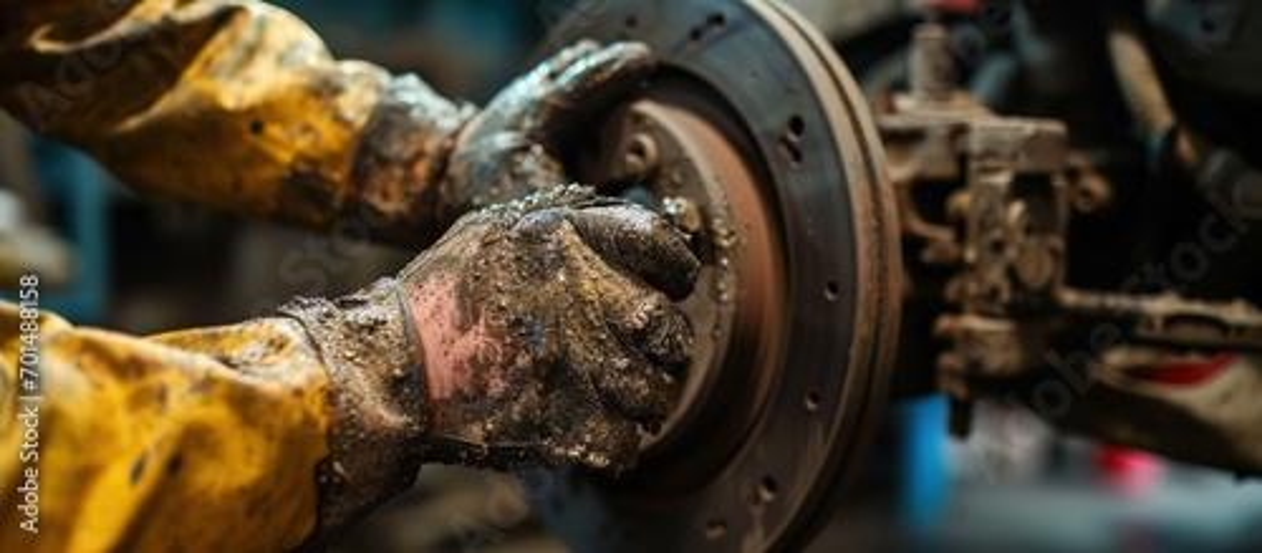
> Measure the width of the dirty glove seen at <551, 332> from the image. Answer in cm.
About 11.6 cm.
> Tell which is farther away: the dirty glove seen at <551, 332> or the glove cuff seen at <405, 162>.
The glove cuff sits farther back.
